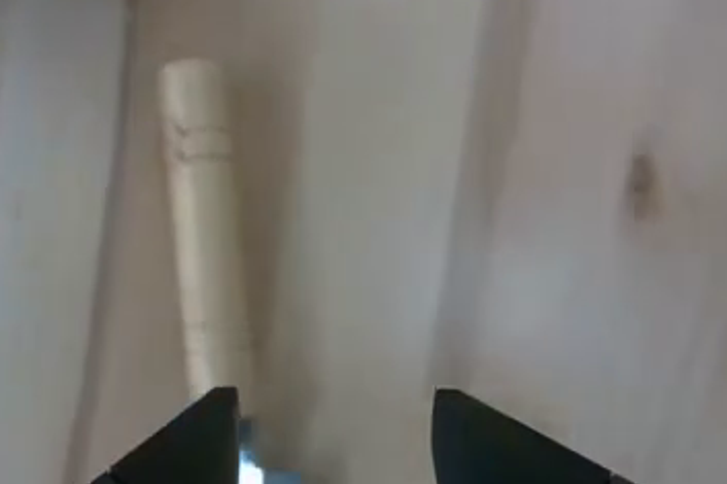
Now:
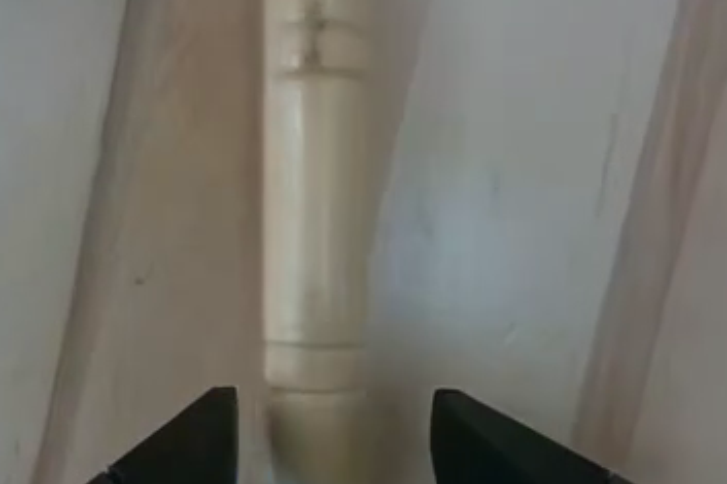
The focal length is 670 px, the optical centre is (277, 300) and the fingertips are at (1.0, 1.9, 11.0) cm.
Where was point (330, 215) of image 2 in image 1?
[215, 245]
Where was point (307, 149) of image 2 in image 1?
[197, 205]
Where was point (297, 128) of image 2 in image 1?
[188, 193]
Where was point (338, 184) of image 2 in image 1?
[218, 225]
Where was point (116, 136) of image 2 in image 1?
[110, 202]
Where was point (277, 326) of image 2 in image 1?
[190, 317]
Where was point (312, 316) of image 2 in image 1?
[208, 309]
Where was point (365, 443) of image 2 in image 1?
[261, 384]
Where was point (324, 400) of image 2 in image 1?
[222, 358]
